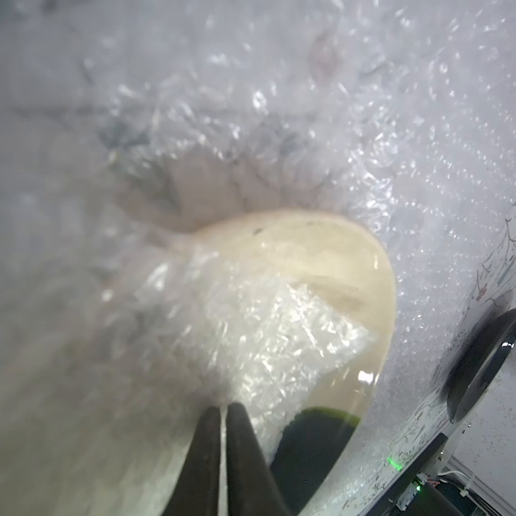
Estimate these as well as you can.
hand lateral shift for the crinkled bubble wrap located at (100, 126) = 0.024 m to the left
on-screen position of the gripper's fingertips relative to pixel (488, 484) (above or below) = above
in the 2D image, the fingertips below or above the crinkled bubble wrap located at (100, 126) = below
